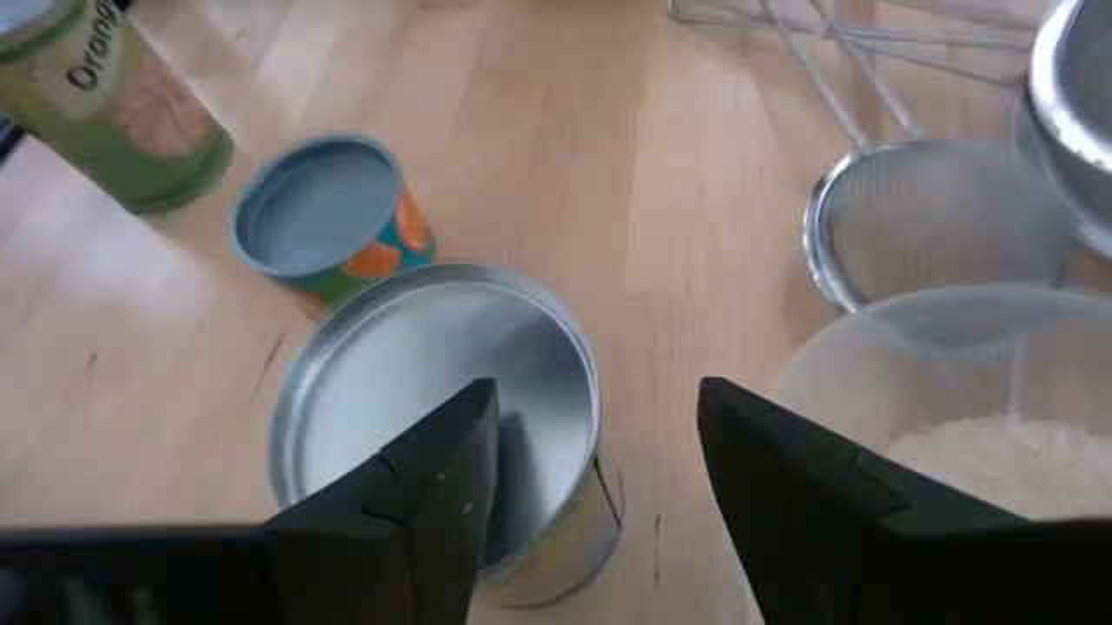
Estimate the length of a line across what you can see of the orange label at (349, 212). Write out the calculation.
Actual span ≈ 6.1 cm
Edges: (246, 260), (406, 187)
Span in the image = √((406 − 246)² + (260 − 187)²) = 176 px
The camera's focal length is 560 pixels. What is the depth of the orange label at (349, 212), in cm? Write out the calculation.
Depth = focal length × actual span ÷ span in the image = 560 × 6.1 ÷ 176 = 19.4 cm
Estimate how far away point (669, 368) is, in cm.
20.8
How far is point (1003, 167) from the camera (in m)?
0.190
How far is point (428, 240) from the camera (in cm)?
22.8
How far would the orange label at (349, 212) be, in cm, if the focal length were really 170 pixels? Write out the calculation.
Depth = focal length × actual span ÷ span in the image = 170 × 6.1 ÷ 176 = 5.9 cm
